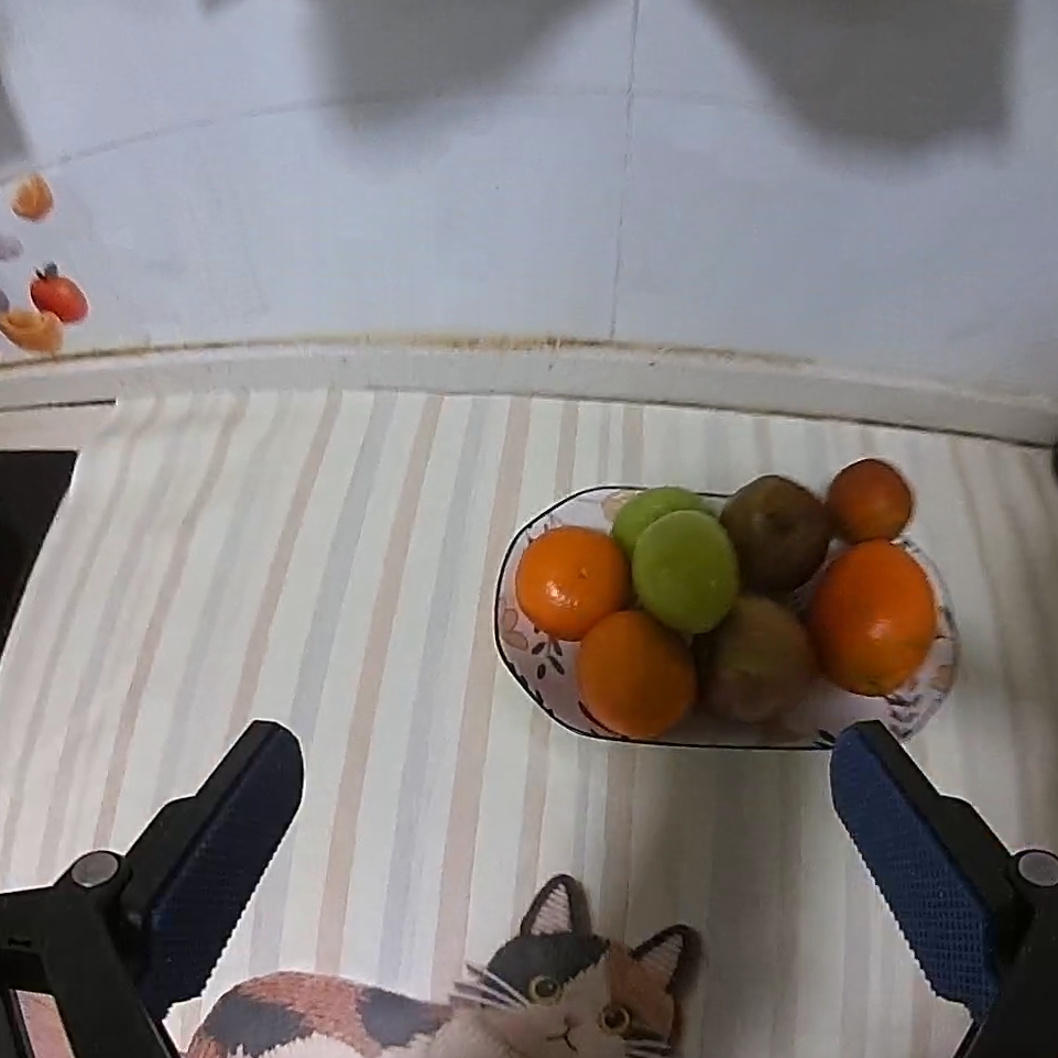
> Give me the width of the green apple at (683, 562), please. Tell me briefly.
The width across the green apple at (683, 562) works out to 5.0 cm.
> Report the depth value at the patterned plate at (543, 666). Tell me briefly.
In camera coordinates, the patterned plate at (543, 666) has a depth of 36.2 cm.
